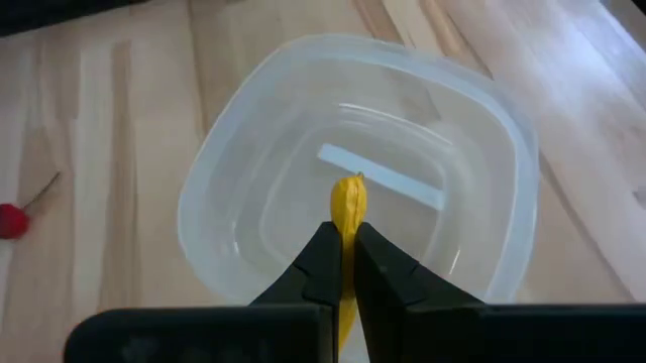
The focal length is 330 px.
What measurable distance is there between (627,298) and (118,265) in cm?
29.8

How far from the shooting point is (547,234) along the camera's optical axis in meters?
0.195

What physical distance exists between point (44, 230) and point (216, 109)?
14.1cm

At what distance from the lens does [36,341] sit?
0.192m

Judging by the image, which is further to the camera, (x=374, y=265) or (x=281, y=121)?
(x=281, y=121)

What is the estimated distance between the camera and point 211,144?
18.1cm

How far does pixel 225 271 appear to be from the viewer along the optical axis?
7.83 inches

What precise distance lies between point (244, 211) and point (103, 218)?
3.87 inches

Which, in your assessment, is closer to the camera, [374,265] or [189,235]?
[374,265]

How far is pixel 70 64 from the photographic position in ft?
0.899

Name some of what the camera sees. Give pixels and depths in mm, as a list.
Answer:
- small yellow fruit [347,206]: 102 mm
- tupperware [485,111]: 226 mm

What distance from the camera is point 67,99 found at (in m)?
0.260

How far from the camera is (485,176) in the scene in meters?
0.210

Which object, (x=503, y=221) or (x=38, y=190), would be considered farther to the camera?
(x=38, y=190)

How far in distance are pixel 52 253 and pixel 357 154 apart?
0.210 meters

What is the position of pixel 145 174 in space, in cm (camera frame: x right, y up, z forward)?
(-12.4, 0.4, 22.9)

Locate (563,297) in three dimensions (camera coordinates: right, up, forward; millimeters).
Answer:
(135, -66, 181)

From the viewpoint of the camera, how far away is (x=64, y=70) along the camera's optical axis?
0.272 meters
